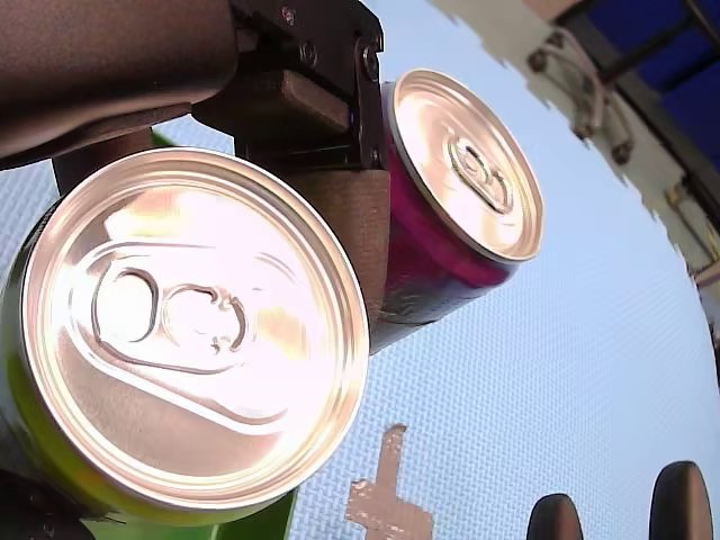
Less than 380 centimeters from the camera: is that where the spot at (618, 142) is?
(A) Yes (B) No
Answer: A
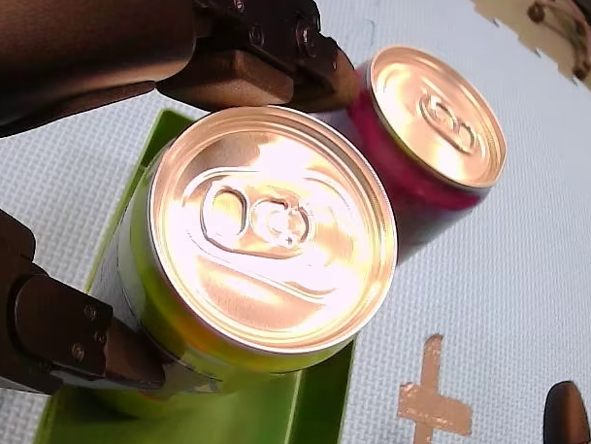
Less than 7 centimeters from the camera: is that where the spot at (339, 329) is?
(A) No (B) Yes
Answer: A
